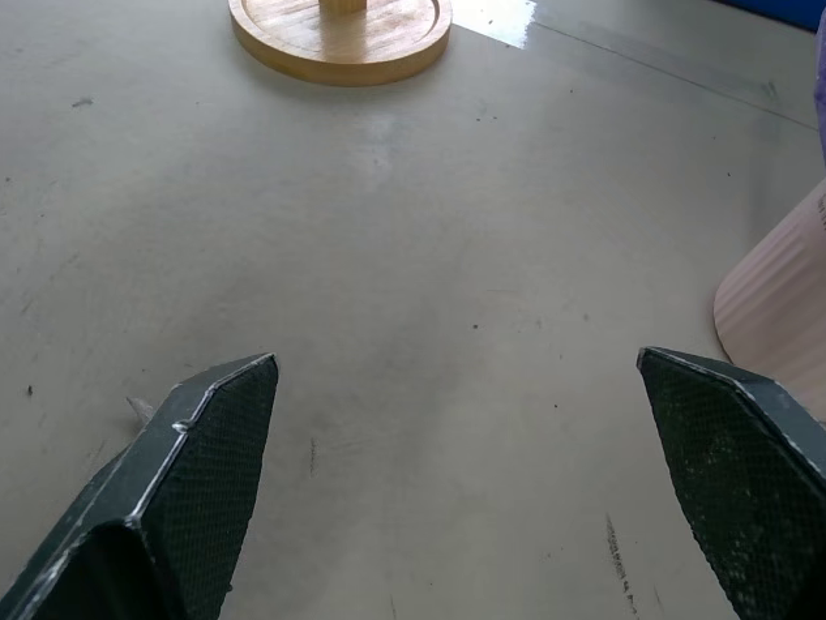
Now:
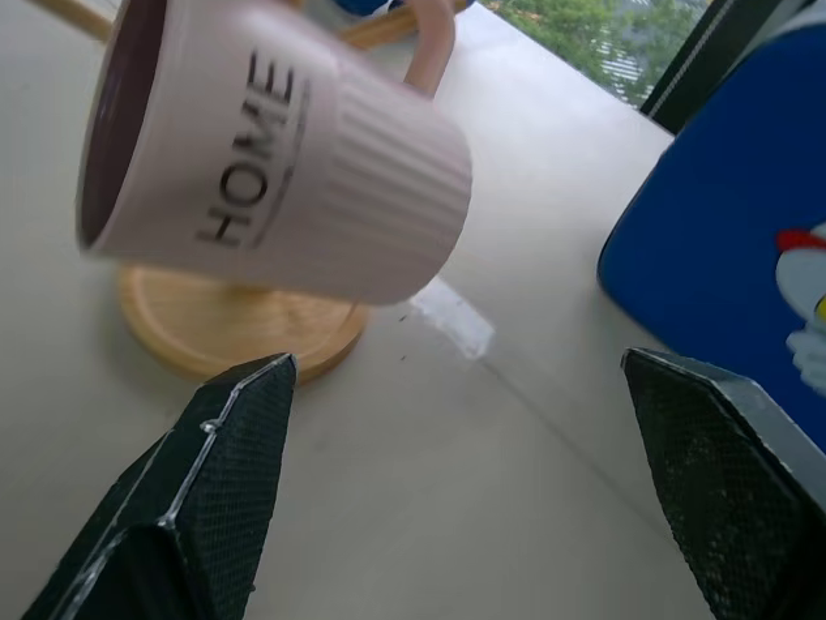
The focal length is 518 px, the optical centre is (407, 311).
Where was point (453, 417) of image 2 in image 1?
[564, 46]
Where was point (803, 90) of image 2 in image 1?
out of view
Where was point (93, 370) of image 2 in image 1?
[268, 77]
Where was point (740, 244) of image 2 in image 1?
out of view
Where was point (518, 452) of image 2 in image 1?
[626, 56]
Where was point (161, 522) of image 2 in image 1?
on the gripper
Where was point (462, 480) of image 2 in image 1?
[595, 80]
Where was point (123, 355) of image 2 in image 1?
[284, 65]
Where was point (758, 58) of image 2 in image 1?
out of view
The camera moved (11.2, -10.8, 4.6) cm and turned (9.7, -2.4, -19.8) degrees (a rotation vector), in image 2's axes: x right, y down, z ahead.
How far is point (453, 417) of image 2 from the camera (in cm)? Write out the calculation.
In image 1: (564, 46)
Lens distortion: small
Without the rotation = (564, 46) rotated by (-9.7, 2.4, 19.8) degrees = (641, 211)
Parallax in y = 211 − 417 = -206 px
Pixels from centre = 211 − 311 = -100 px
Depth = (focal length × move down − pixels from centre × move ahead) ÷ parallax = (518 × (-10.8) − (-100) × 4.6) ÷ (-206) = (-5594.4 − (-460)) ÷ (-206) = -5134.4 ÷ (-206) = 24.9 cm
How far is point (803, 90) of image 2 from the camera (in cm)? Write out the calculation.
In image 1: out of view, so can't triangulate
Estimated depth ≈ 20.6 cm
